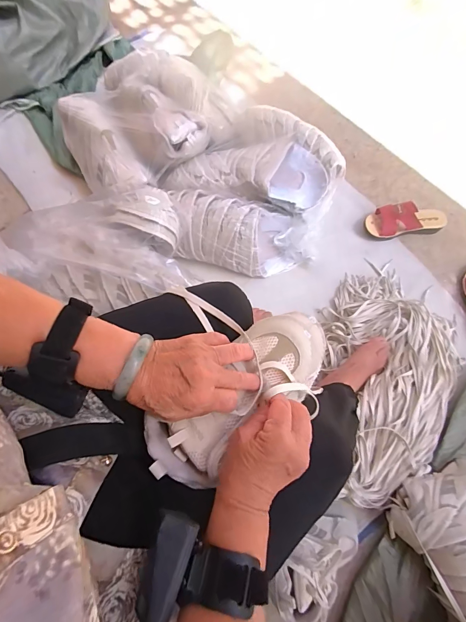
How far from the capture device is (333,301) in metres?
0.871

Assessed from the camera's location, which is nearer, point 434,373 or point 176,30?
point 434,373

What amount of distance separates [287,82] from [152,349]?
47.01 inches

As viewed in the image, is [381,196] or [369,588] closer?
[369,588]

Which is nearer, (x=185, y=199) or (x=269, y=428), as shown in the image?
(x=269, y=428)

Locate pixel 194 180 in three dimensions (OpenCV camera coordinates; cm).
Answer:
(-9.5, -32.5, 81.6)

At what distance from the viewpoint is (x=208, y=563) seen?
25.4cm

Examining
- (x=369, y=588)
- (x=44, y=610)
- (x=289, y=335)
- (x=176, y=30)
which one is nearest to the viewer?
(x=44, y=610)

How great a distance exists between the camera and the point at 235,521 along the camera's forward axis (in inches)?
10.54

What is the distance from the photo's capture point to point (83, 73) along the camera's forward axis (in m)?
1.079

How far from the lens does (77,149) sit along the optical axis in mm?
890

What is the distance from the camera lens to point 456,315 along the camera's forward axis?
854mm

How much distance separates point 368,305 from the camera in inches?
31.49

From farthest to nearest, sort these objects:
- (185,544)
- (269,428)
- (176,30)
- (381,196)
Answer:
1. (176,30)
2. (381,196)
3. (269,428)
4. (185,544)

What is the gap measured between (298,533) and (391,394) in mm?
433

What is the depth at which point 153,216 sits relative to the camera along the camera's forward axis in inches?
27.59

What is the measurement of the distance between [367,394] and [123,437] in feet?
1.824

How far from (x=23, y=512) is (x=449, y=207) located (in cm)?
119.4

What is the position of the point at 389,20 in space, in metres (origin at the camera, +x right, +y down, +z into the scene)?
(0.686, -1.276, 1.437)

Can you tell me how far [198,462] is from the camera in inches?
13.21

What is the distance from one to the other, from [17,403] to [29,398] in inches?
0.39

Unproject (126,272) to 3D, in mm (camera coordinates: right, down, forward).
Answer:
(-221, -79, 680)

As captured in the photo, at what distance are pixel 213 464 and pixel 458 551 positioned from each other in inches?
22.99
